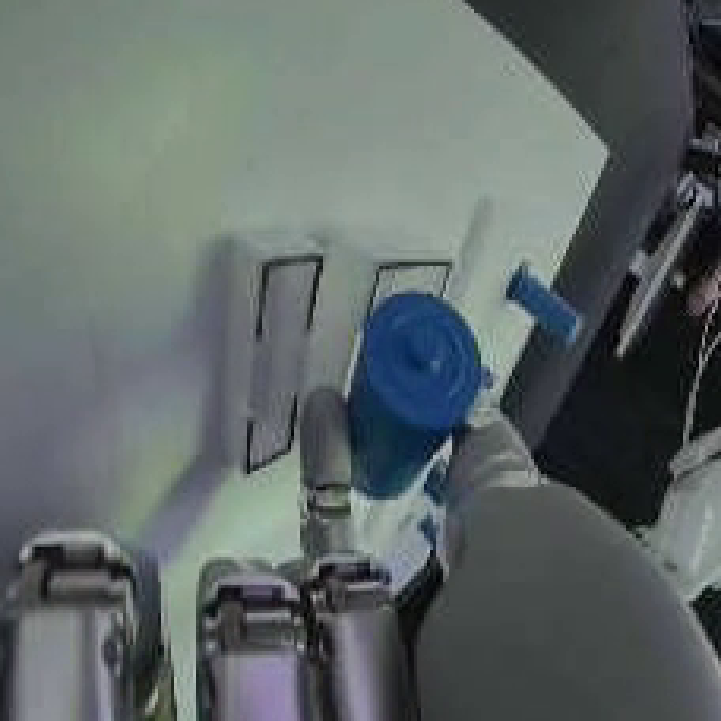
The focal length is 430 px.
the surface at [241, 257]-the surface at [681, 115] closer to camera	the surface at [241, 257]
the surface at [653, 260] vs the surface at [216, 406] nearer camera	the surface at [216, 406]
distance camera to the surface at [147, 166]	8.1cm
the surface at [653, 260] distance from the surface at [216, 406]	171.2cm
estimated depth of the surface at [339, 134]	11.3cm
